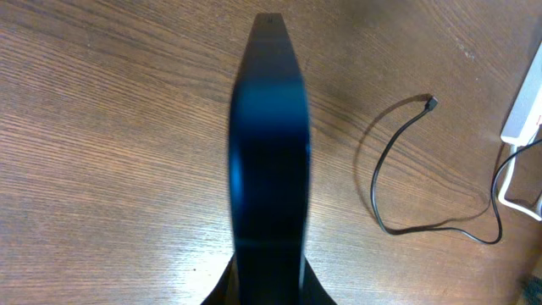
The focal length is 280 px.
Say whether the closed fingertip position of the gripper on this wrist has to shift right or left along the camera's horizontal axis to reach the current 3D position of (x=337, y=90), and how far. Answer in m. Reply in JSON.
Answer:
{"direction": "right", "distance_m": 0.066}

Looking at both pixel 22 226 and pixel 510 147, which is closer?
pixel 22 226

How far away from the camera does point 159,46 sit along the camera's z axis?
19.4 centimetres

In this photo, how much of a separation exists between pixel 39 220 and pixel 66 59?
4.36 inches

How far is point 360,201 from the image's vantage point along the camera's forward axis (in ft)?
1.08

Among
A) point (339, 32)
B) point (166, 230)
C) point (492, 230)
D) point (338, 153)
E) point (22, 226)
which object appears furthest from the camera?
point (492, 230)

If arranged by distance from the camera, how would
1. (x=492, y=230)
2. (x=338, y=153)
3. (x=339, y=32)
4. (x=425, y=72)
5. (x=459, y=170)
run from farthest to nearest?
1. (x=492, y=230)
2. (x=459, y=170)
3. (x=425, y=72)
4. (x=338, y=153)
5. (x=339, y=32)

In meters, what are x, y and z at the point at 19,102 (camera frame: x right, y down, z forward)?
(-0.155, -0.031, 0.167)

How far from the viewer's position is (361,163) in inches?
12.36

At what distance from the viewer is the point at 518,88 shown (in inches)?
17.16

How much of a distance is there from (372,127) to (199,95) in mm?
194

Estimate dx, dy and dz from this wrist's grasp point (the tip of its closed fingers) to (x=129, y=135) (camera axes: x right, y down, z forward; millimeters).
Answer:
(-102, -46, 104)

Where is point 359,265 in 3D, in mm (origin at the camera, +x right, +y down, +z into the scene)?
(116, 148, 361)

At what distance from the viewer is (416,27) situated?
30.1 cm

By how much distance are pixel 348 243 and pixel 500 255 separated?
473mm

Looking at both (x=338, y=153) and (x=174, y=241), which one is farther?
(x=338, y=153)

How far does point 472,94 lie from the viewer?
38.1 centimetres

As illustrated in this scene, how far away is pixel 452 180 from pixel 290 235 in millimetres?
454

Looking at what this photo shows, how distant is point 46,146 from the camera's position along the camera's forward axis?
178mm

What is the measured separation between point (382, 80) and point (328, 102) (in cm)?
7.5

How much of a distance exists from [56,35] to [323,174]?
0.24m

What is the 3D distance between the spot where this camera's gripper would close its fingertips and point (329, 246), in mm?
252

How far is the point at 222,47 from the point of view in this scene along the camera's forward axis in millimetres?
213

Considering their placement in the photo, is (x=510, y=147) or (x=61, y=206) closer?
(x=61, y=206)

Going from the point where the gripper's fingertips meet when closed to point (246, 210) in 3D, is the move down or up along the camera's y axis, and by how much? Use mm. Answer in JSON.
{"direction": "up", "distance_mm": 24}

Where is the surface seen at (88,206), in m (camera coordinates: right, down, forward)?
(-0.133, 0.039, 0.198)

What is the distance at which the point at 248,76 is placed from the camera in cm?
5.2
